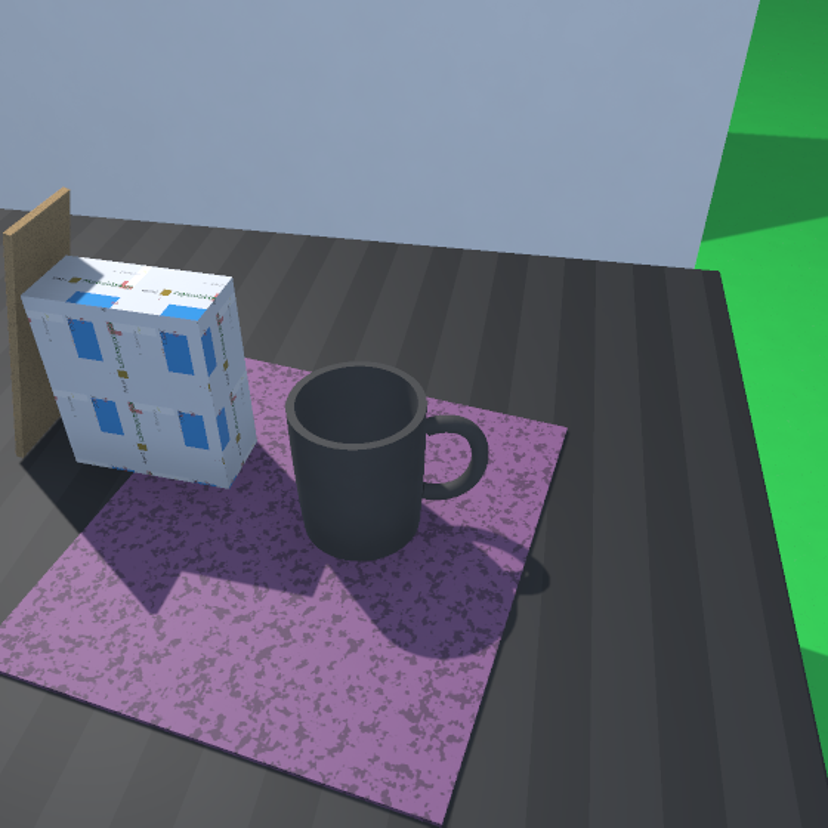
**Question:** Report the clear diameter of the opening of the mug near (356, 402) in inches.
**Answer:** 2.6 inches

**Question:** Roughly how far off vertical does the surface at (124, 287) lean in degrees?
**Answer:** 90 deg

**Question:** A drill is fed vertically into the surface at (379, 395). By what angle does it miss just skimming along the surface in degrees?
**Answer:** 1 deg

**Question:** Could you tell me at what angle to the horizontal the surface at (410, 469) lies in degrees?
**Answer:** 88 deg

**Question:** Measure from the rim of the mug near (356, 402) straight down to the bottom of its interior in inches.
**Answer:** 3.4 inches

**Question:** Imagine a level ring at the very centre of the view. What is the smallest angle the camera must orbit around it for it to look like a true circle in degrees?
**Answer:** 51 deg

